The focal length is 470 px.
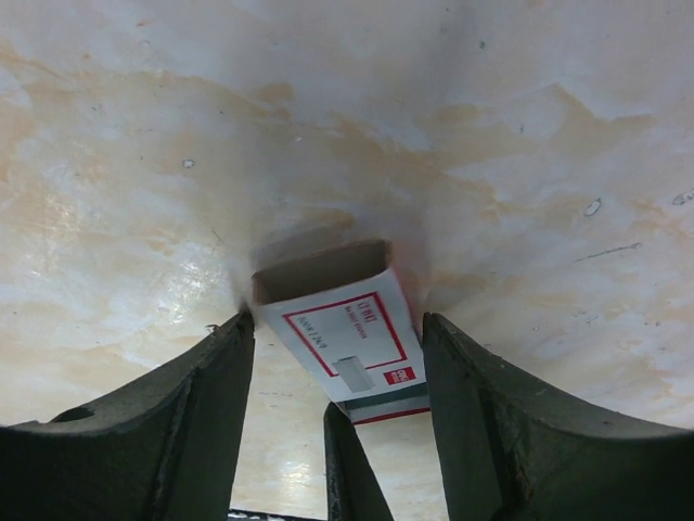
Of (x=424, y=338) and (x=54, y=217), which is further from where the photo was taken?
(x=424, y=338)

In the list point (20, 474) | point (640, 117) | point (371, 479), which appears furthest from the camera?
point (371, 479)

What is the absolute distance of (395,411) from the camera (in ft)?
0.614

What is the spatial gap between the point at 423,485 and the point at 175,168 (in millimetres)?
274

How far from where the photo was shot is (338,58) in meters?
0.088

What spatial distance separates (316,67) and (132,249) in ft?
0.225

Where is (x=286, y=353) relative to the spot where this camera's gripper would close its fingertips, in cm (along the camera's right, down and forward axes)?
(-1.8, 1.4, 1.7)

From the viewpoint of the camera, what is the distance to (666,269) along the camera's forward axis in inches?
5.81

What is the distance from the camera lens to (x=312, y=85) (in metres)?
0.092

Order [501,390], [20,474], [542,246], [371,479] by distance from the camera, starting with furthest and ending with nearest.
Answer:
1. [371,479]
2. [542,246]
3. [501,390]
4. [20,474]

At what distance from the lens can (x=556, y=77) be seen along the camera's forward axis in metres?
0.095

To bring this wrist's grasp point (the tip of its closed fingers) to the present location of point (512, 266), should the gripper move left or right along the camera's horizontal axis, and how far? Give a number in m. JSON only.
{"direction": "right", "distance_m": 0.052}

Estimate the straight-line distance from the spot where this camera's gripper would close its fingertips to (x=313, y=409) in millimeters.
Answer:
72

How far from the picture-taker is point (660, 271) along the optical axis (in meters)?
0.148

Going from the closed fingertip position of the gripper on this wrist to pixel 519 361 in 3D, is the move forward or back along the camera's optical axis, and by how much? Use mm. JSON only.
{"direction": "forward", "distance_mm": 36}

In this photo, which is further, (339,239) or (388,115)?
(339,239)

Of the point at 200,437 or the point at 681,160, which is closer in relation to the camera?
the point at 200,437

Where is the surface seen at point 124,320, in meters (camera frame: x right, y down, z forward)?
(-0.070, 0.019, 0.144)

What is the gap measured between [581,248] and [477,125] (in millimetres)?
58

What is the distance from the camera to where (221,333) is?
12.0cm

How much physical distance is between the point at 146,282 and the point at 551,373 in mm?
161

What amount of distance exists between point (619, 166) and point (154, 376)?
11.6 centimetres

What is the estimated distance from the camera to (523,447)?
0.216 feet

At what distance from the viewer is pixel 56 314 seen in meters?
0.139

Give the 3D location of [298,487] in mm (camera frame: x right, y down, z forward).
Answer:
(-30, 140, 286)

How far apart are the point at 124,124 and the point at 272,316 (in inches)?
2.54

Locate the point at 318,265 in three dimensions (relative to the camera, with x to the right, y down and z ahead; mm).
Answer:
(-8, 1, 132)
